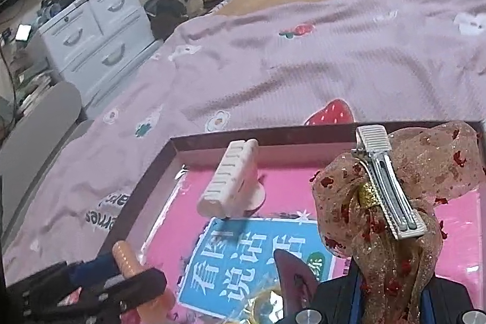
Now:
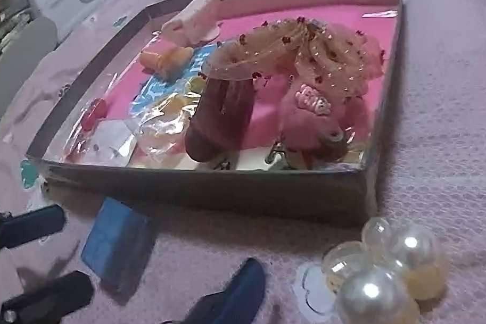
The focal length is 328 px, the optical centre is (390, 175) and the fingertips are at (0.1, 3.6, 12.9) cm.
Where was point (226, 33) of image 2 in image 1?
[274, 200]
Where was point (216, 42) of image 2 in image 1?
[265, 215]
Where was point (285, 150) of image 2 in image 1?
out of view
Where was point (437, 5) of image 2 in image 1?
out of view
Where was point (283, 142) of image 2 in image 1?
out of view
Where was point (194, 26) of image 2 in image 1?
[233, 199]
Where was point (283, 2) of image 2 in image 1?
[335, 153]
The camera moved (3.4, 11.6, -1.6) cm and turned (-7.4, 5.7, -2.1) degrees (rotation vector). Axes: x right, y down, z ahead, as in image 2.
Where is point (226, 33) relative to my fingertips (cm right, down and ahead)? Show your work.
Same point in image 1: (274, 200)
Lens distortion: too large to triangulate
Estimated depth: about 25.8 cm
Right of the camera: about -15.4 cm
Down from the camera: about -13.2 cm
From the fingertips = (right, down, depth) - fingertips = (-15.4, -13.2, 25.8) - (0.1, 3.6, 12.9) = (-15.5, -16.8, 12.9) cm
Would closing now pinch that exact spot? no
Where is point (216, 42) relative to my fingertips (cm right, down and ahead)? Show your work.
Same point in image 1: (265, 215)
Lens distortion: too large to triangulate
Estimated depth: about 25.0 cm
Right of the camera: about -15.9 cm
Down from the camera: about -12.0 cm
From the fingertips = (right, down, depth) - fingertips = (-15.9, -12.0, 25.0) - (0.1, 3.6, 12.9) = (-16.0, -15.6, 12.1) cm
Would closing now pinch that exact spot? no
